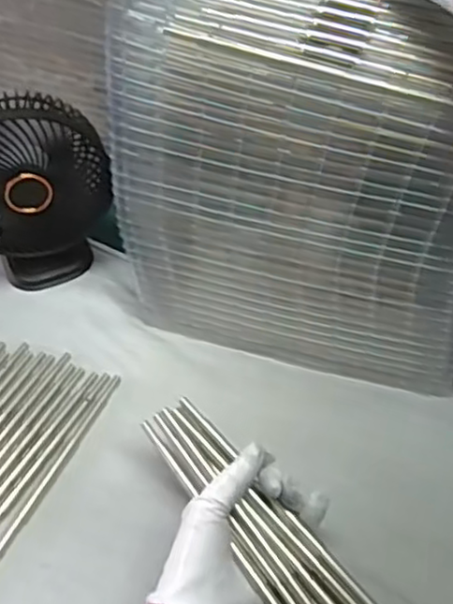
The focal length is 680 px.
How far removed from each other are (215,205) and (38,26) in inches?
11.99

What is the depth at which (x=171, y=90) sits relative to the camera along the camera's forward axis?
0.454 m

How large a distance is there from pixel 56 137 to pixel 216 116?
0.741 ft

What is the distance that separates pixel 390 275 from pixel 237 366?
0.176 meters

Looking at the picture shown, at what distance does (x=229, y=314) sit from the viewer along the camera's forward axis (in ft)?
1.918

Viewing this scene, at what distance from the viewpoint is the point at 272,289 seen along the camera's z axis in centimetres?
54.3

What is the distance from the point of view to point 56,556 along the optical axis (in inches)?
19.22

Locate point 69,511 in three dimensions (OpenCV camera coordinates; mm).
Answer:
(-119, 159, 511)

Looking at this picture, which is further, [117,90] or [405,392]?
[405,392]

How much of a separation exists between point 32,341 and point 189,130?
0.873ft

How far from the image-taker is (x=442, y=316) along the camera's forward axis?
50.3cm

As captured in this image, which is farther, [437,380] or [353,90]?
[437,380]

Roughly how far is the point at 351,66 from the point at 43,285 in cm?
38.1

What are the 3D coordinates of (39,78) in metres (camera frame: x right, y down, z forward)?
(-0.191, -0.229, 0.694)

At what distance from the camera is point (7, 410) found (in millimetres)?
568

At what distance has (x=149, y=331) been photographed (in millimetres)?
625

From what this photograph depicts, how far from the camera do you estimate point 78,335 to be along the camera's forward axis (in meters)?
0.625

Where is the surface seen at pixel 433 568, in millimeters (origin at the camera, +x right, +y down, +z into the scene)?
(145, 187, 475)

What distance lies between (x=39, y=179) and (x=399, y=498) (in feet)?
1.282

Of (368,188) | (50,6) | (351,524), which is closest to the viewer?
(368,188)

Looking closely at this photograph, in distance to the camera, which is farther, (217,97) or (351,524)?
(351,524)

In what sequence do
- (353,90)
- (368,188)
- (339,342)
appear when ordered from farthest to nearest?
(339,342), (368,188), (353,90)

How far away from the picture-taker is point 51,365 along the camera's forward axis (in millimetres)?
602
